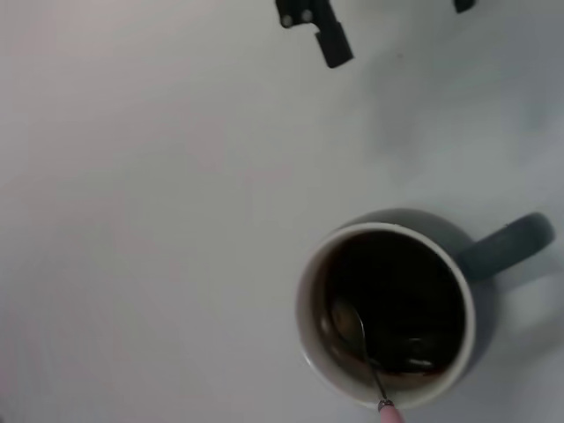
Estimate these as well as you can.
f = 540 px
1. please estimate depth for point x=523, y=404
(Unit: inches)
about 11.2 in
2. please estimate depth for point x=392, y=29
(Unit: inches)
about 12.4 in
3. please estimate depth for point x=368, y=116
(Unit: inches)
about 12.6 in
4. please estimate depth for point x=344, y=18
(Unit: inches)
about 12.9 in
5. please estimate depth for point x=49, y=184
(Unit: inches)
about 16.6 in
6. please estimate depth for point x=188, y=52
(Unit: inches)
about 14.6 in
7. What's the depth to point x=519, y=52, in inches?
about 11.3 in
